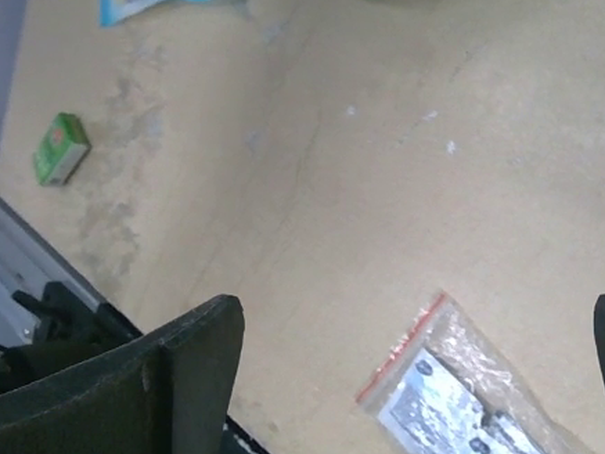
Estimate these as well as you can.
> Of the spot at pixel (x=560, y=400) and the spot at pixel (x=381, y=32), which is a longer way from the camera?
That would be the spot at pixel (x=381, y=32).
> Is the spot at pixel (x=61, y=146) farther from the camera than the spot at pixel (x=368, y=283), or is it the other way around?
The farther one is the spot at pixel (x=61, y=146).
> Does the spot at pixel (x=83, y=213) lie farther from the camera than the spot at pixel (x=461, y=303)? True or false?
True
